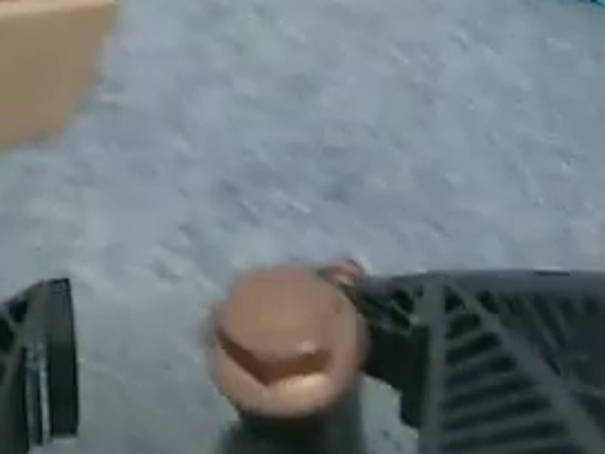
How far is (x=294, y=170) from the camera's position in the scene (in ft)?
1.42

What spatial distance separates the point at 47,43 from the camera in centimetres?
33.2

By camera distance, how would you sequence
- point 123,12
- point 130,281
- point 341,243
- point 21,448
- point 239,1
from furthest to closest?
1. point 239,1
2. point 123,12
3. point 341,243
4. point 130,281
5. point 21,448

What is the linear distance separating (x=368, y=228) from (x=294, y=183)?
0.116ft

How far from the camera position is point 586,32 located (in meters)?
0.65

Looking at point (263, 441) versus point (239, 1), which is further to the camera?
point (239, 1)

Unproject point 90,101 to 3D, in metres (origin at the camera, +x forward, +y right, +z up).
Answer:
(0.402, -0.086, 0.051)

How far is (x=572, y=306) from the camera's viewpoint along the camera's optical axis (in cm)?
15.6

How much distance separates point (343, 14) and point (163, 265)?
22.9 cm

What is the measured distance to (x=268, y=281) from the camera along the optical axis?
0.14m

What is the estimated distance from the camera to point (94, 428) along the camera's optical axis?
30.8 cm

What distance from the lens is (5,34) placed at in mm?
314

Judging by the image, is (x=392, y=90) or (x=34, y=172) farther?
(x=392, y=90)

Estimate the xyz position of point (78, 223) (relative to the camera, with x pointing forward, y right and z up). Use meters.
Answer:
(0.358, -0.080, 0.001)

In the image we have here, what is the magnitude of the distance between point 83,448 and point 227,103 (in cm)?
18.8

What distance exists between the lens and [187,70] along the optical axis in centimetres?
44.6

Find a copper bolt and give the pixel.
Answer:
(283,337)

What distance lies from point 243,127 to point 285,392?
31.5cm
